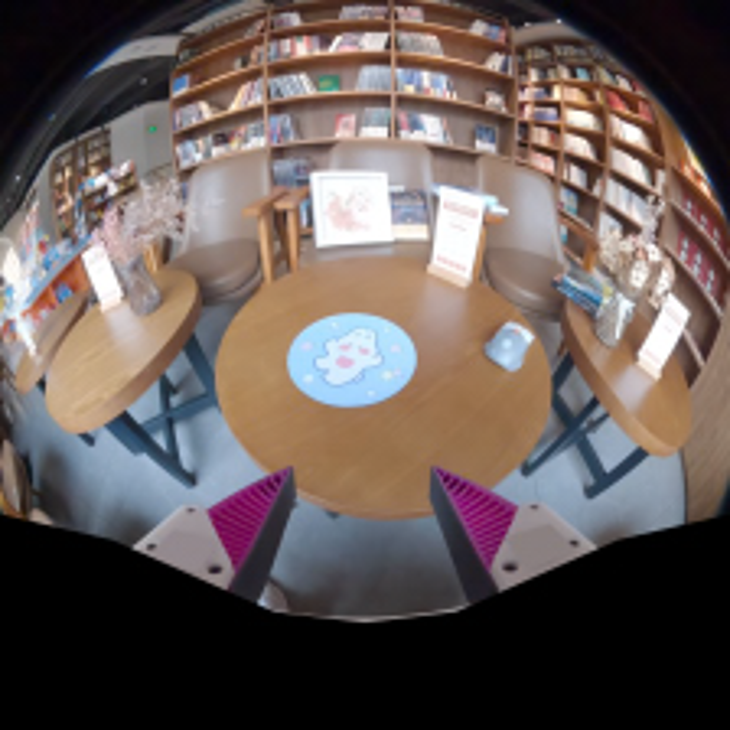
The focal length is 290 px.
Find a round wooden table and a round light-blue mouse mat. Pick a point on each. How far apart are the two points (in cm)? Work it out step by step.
Round wooden table: pixel (408, 441), depth ≈ 34.9 cm
Round light-blue mouse mat: pixel (350, 356), depth ≈ 44.8 cm
Gap in the image plane ≈ 13.4 cm
Depth gap = 44.8 − 34.9 = 9.9 cm
Distance = √(gap in the image plane² + depth gap²) = √(13.4² + 9.9²) = 16.7 cm
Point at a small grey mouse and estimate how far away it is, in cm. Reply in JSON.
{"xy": [510, 343], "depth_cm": 42.5}
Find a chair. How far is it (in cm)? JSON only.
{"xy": [392, 164], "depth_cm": 95.6}
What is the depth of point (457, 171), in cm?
171.9
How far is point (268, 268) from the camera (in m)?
0.968
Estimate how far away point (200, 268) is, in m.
0.894
